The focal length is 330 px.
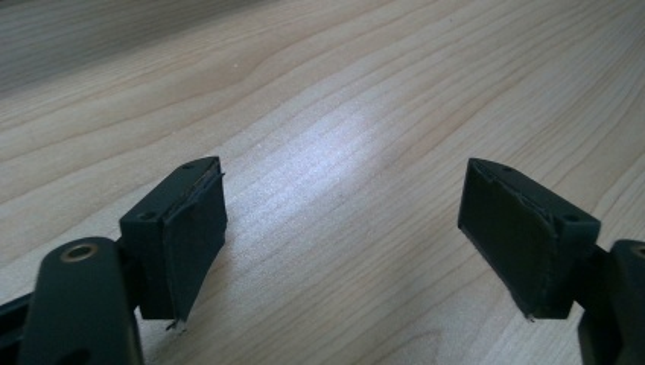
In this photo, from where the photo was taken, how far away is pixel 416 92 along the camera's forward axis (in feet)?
0.505

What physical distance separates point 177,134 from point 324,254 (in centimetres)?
7.0

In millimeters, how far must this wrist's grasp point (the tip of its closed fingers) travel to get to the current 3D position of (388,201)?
32

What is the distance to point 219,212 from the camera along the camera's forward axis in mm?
95

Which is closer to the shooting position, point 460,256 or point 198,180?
point 198,180

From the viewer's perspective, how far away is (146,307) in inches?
2.78

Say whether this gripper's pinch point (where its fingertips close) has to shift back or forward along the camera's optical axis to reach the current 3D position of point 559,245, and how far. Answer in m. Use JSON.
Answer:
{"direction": "back", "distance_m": 0.041}

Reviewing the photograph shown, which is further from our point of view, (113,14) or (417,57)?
(417,57)

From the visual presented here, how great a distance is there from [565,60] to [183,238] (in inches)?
8.64

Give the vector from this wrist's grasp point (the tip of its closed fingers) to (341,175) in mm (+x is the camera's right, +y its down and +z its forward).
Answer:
(3, 2, 22)

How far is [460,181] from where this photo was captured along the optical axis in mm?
140

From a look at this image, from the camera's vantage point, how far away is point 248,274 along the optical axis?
0.109 m

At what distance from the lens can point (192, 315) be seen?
0.331 ft

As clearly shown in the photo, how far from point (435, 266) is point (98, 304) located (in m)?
0.106

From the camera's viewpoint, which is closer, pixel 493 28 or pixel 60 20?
pixel 60 20

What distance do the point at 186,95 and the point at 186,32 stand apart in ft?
0.106

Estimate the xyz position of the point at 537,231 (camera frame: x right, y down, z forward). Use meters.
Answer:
(0.047, 0.011, 0.071)

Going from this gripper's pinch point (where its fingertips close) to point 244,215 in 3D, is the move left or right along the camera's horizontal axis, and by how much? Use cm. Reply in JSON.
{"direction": "left", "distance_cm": 3.2}

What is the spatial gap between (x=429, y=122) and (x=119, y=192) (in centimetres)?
12.7

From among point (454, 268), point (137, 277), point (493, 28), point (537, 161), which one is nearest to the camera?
point (137, 277)

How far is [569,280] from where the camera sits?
2.73 inches

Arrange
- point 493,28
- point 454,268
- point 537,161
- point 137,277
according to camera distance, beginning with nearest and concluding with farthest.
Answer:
point 137,277 < point 454,268 < point 537,161 < point 493,28

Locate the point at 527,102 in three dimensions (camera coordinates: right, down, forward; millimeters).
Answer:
(104, -41, 166)

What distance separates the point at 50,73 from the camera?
4.79 inches

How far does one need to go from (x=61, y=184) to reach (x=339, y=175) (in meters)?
0.095

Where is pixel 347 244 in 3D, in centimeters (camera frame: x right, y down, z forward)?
(0.9, 2.2, 11.9)

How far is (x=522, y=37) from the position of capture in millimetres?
186
